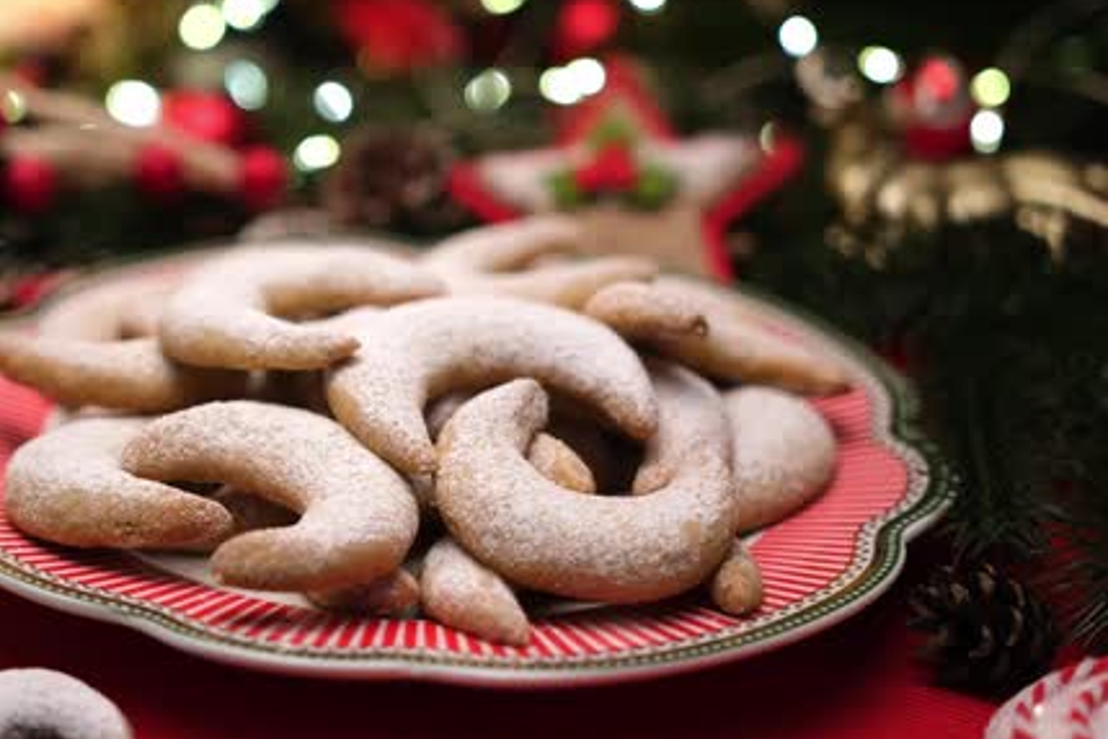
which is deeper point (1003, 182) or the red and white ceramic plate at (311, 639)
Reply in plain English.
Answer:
Between the red and white ceramic plate at (311, 639) and point (1003, 182), the one that lies farther from the camera is point (1003, 182).
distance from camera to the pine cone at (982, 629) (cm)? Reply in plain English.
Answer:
The depth of the pine cone at (982, 629) is 39.8 centimetres.
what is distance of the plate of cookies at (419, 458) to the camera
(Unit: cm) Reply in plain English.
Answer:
The distance from the camera to the plate of cookies at (419, 458) is 40.0 centimetres.
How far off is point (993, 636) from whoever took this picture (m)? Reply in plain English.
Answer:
The depth of point (993, 636) is 0.397 metres.
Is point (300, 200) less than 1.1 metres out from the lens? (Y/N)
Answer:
Y.
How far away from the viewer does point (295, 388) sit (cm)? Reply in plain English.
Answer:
Measured from the camera, point (295, 388) is 43.9 centimetres away.
